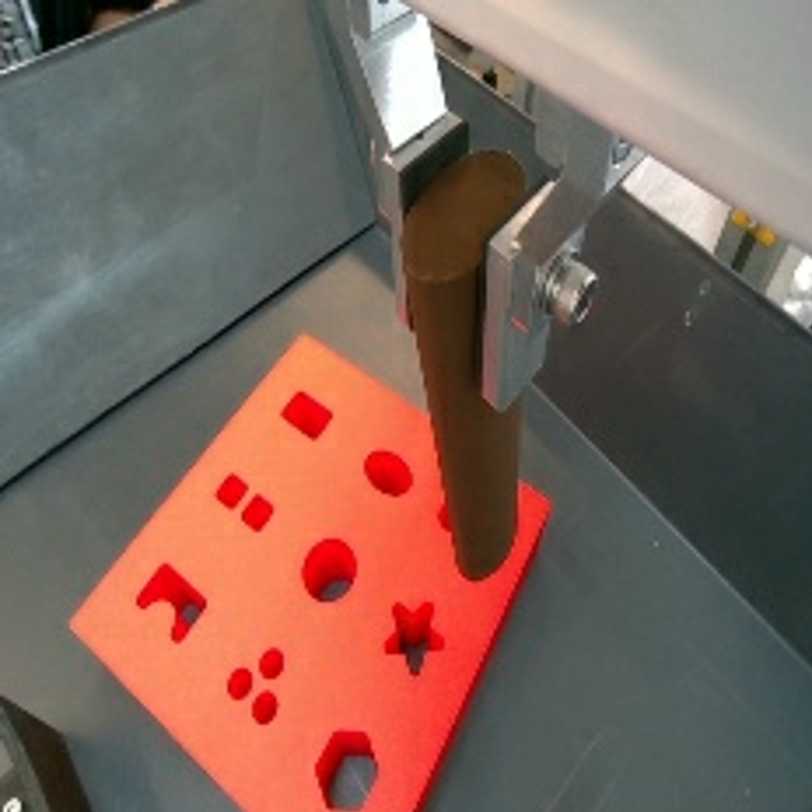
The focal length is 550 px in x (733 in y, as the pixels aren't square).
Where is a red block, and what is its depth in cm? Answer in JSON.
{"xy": [246, 596], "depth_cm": 35.0}
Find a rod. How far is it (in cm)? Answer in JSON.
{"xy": [474, 421], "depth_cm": 15.6}
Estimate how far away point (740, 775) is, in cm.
35.9
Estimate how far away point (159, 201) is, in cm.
48.2
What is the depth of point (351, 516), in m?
0.38
